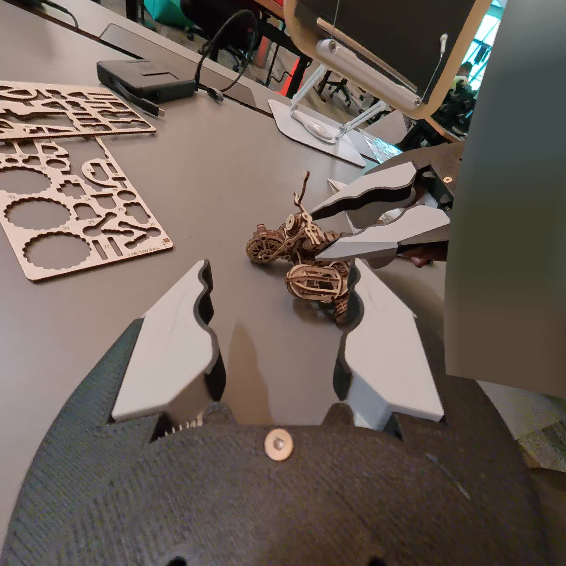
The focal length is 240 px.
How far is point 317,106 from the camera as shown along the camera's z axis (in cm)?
342.5

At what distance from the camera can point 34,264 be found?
15.2 cm

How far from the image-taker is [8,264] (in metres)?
0.147

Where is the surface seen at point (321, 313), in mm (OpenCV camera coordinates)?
(37, 30, 233)

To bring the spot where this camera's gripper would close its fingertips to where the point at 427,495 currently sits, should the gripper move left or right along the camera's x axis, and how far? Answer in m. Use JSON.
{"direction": "right", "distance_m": 0.026}

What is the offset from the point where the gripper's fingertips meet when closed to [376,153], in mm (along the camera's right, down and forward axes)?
(257, -340, 499)

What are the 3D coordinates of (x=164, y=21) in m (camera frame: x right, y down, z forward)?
(-1.300, -2.868, 2.609)

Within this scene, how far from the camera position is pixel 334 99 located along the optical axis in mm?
4109

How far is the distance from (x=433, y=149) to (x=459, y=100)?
105.30 inches

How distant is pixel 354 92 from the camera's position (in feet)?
15.677

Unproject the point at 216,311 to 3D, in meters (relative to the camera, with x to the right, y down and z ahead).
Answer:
(-0.053, 0.023, 0.188)

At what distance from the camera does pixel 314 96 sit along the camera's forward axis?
12.080 ft

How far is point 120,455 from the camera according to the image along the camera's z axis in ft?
0.170

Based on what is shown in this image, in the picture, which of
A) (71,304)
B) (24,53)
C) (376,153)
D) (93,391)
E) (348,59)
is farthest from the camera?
(376,153)

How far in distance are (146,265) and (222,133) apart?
0.271 meters

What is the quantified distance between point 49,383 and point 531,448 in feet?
6.635

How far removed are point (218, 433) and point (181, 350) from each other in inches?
1.27

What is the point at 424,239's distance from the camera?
17.3 centimetres

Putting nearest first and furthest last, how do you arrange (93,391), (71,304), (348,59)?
1. (93,391)
2. (71,304)
3. (348,59)

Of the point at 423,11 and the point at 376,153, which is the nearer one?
the point at 423,11

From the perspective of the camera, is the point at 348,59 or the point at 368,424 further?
the point at 348,59

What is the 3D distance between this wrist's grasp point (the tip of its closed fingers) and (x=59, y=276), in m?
0.146

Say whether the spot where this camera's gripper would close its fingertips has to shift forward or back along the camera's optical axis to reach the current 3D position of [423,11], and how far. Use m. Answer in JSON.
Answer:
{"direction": "forward", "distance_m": 0.214}

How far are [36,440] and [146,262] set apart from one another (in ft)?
0.384

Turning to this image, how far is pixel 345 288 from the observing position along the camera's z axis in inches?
8.39

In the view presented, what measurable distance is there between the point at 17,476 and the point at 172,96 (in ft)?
1.411

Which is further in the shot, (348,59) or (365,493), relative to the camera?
(348,59)
